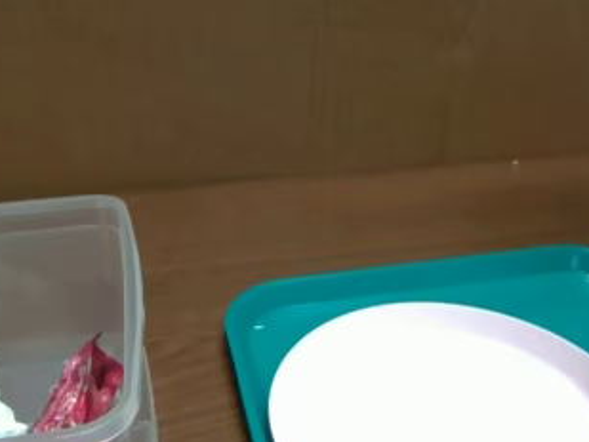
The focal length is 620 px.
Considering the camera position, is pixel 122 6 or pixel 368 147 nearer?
pixel 122 6

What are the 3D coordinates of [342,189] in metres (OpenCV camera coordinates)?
(0.045, -0.029, 0.611)

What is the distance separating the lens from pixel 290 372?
33.8 cm

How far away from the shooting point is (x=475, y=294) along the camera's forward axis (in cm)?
43.9

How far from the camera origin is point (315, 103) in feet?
1.99

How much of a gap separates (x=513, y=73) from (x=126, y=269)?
498 mm

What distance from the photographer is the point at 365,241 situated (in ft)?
1.69

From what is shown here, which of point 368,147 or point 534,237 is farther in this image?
point 368,147

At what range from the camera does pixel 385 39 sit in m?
0.59

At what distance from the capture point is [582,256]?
468mm

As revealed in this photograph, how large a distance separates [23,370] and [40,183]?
0.27 metres

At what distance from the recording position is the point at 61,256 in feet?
1.10

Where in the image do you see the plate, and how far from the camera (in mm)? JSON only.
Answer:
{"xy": [467, 435], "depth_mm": 316}

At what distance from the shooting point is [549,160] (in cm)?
68.2

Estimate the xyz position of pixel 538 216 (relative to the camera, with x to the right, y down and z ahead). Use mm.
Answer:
(214, -3, 563)

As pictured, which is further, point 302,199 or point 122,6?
point 302,199

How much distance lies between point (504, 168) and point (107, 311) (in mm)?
457

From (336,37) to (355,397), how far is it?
360mm
